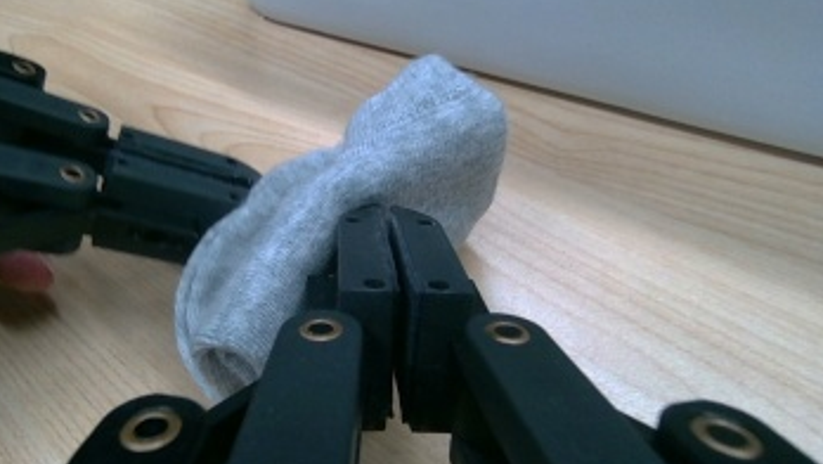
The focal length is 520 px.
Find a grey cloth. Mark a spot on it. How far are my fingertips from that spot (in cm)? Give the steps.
Where the fingertips would meet: pixel (382, 261), depth ≈ 11.2 cm
Grey cloth: pixel (417, 155), depth ≈ 8.9 cm
Forward = object depth - fingertip depth = 8.9 - 11.2 = -2.3 cm
Right of the fingertips ≈ 0.4 cm
Down from the fingertips ≈ -2.0 cm
Distance = √(forward² + right² + down²) = √((-2.3)² + 0.4² + (-2.0)²) = 3.1 cm
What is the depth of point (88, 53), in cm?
24.3
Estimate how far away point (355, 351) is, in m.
0.063
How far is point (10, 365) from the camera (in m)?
0.143
